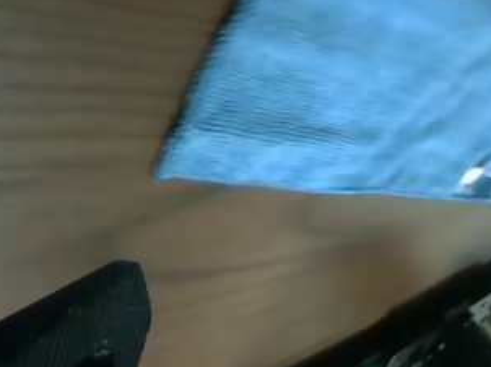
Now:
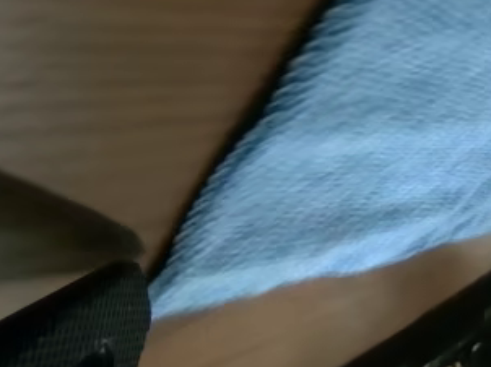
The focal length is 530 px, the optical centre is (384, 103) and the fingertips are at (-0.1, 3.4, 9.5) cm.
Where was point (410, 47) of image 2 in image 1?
out of view
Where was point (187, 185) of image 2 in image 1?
[190, 60]
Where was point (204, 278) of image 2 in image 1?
[200, 138]
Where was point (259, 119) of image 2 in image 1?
[229, 17]
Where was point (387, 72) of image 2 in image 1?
[299, 3]
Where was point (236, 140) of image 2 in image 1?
[218, 30]
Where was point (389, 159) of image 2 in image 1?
[312, 79]
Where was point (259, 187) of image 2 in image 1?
[230, 73]
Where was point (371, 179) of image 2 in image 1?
[302, 93]
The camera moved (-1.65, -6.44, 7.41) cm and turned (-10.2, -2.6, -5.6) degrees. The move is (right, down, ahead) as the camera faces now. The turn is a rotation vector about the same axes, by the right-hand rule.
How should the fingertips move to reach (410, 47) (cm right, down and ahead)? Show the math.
In image 1: out of view, so can't triangulate
Depth by eye ≈ 10.5 cm
Right of the camera = (x − centre x) × depth ÷ focal length = (410 − 384) × 10.5 ÷ 530 = 0.5 cm
Down from the camera = (y − centre y) × depth ÷ focal length = (47 − 103) × 10.5 ÷ 530 = -1.1 cm
Offset = (right, down, depth) − fingertips = (0.5, -1.1, 10.5) − (-0.1, 3.4, 9.5) = (0.6, -4.5, 1.0) cm
Would closing now pinch that exact spot? no
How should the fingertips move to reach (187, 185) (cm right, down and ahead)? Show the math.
In image 1: (190, 60)
Lens distortion: small
Without the rotation = (190, 60) rotated by (10.2, 2.6, 5.6) degrees = (221, -54)
Parallax in y = -54 − 185 = -239 px
Pixels from centre = -54 − 103 = -157 px
Depth = (focal length × move down − pixels from centre × move ahead) ÷ parallax = (530 × (-6.44) − (-157) × 7.41) ÷ (-239) = (-3413.2 − (-1163.37)) ÷ (-239) = -2249.83 ÷ (-239) = 9.4 cm
Right of the camera = (x − centre x) × depth ÷ focal length = (187 − 384) × 9.4 ÷ 530 = -3.5 cm
Down from the camera = (y − centre y) × depth ÷ focal length = (185 − 103) × 9.4 ÷ 530 = 1.5 cm
Offset = (right, down, depth) − fingertips = (-3.5, 1.5, 9.4) − (-0.1, 3.4, 9.5) = (-3.4, -1.9, -0.1) cm
Would closing now pinch that exact spot? maybe
